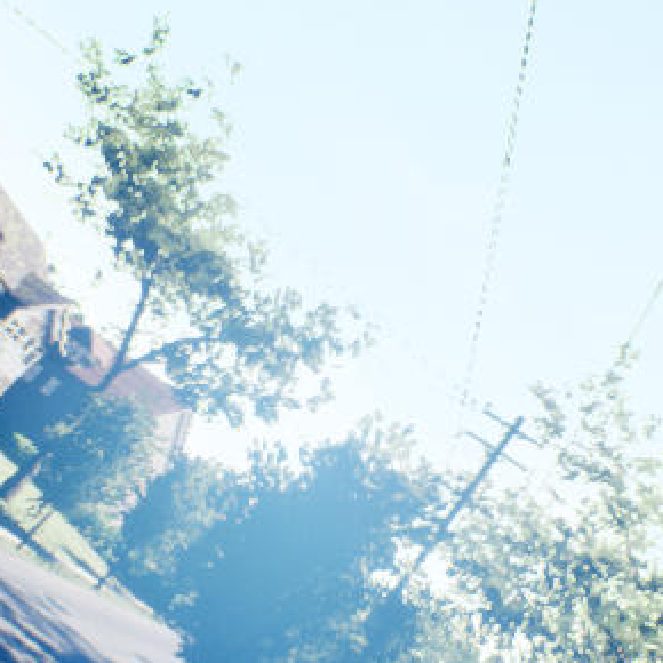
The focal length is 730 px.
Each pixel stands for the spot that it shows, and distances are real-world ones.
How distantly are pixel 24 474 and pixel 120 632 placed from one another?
1045 centimetres

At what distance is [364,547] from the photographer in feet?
33.1

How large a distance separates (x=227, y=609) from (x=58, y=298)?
37720mm

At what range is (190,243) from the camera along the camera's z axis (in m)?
33.0

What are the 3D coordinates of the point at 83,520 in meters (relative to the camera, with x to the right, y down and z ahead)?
(-15.00, 11.76, 43.79)

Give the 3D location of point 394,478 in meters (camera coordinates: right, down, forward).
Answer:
(0.96, 2.30, 10.82)

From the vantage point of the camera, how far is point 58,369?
54.0 metres

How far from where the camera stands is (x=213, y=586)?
9020 mm

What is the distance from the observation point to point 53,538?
111 feet

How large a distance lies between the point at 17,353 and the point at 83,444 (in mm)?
21567

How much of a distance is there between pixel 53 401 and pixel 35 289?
497 inches

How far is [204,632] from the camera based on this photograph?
947 cm

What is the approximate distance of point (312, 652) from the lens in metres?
9.53

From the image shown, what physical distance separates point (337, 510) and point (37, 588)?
14.0 m

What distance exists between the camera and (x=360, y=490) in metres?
10.8

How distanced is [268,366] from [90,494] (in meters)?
15.2

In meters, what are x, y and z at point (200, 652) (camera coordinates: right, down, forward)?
(-1.71, 4.23, 9.14)

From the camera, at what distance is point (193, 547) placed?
3690 cm
